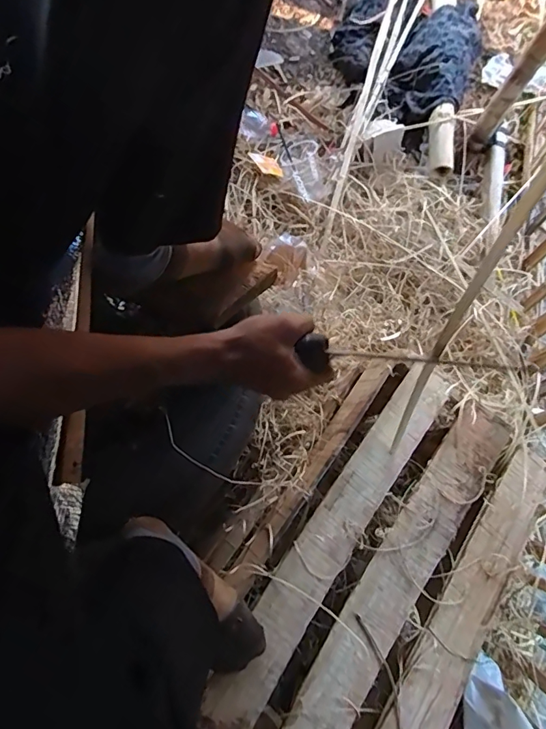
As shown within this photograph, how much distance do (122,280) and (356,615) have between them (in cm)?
55.5

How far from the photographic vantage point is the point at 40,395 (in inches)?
13.01

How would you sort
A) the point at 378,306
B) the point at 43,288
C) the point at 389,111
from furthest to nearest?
the point at 389,111 > the point at 378,306 > the point at 43,288

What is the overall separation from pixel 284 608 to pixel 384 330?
591 millimetres

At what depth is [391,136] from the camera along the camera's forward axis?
3.815ft

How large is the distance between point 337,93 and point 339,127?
122mm

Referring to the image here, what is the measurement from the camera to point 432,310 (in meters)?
1.06

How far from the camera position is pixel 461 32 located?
116.7 cm

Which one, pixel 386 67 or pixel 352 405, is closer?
pixel 352 405

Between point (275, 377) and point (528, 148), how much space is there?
124.9cm

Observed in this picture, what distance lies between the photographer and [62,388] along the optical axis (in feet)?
1.11

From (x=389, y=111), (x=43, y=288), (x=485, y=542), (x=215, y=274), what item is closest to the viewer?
(x=43, y=288)

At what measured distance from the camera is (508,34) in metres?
1.32

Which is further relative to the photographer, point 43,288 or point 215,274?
point 215,274

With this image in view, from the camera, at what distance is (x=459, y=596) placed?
2.261 feet

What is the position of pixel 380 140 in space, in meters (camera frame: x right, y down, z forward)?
(0.270, -0.560, 1.156)

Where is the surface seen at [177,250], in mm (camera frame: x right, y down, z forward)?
(-125, -150, 606)

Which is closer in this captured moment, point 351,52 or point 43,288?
point 43,288

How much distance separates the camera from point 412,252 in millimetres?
1095

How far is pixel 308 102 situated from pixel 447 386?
35.63 inches

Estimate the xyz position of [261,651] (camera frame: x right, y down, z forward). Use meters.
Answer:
(-0.015, 0.366, 0.591)

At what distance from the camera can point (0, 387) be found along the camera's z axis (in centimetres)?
31.8

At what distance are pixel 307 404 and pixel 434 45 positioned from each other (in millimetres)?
1012
